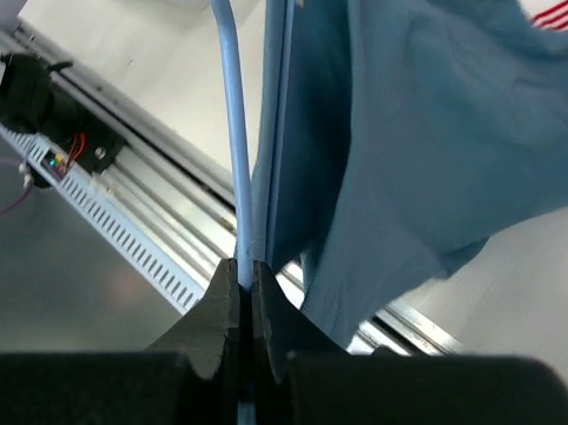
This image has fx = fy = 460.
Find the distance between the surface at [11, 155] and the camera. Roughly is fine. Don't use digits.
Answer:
Six hundred eighty-seven millimetres.
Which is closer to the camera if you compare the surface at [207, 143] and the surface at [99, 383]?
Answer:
The surface at [99, 383].
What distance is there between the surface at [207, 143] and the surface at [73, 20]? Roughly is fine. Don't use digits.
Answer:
Three hundred forty-four millimetres.
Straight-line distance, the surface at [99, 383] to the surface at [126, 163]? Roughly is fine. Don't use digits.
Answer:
Six hundred eight millimetres.
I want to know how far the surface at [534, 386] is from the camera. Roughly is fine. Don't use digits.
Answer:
Thirty-four millimetres.
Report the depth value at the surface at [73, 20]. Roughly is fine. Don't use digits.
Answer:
Six hundred ninety-six millimetres.
